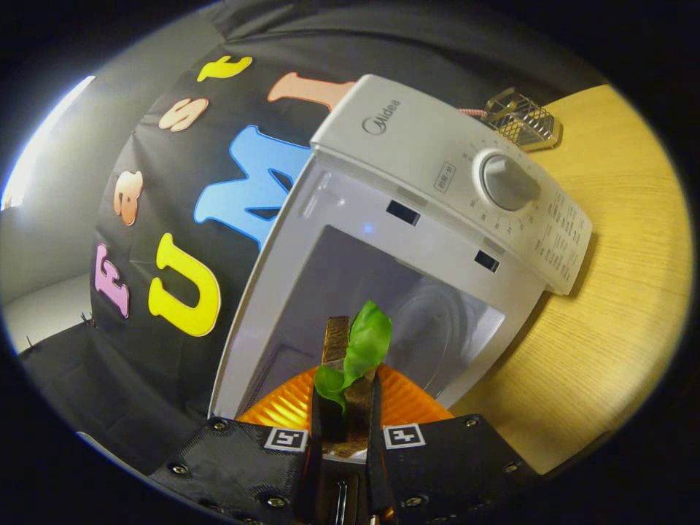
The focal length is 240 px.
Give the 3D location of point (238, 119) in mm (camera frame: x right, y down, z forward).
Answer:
(-337, -506, 545)

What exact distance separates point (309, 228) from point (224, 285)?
57.5 centimetres

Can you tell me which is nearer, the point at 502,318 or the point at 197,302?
the point at 502,318

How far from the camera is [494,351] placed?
17.5 cm

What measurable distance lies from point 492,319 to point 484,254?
0.257 feet

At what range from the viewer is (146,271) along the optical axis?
62.1 centimetres

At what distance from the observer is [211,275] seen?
23.89 inches

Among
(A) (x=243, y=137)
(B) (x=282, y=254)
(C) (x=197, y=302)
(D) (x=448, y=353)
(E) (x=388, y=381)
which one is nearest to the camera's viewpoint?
(E) (x=388, y=381)

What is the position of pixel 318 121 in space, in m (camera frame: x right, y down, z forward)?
(-0.083, -0.437, 0.534)

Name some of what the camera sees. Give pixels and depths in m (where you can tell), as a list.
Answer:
- food [367,341]
- glass turntable [445,332]
- metal wire rack [523,120]
- orange ribbed plate [415,405]: 0.085 m
- white microwave [415,142]: 0.112 m
- wooden table [623,292]

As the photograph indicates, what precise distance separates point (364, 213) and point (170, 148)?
2.890ft

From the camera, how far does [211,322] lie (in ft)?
2.047

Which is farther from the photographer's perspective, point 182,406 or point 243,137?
point 182,406

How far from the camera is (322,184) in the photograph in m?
0.139

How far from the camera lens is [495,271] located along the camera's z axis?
0.496ft

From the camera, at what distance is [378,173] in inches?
4.76

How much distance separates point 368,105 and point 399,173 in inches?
2.05

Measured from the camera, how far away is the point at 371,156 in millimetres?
115
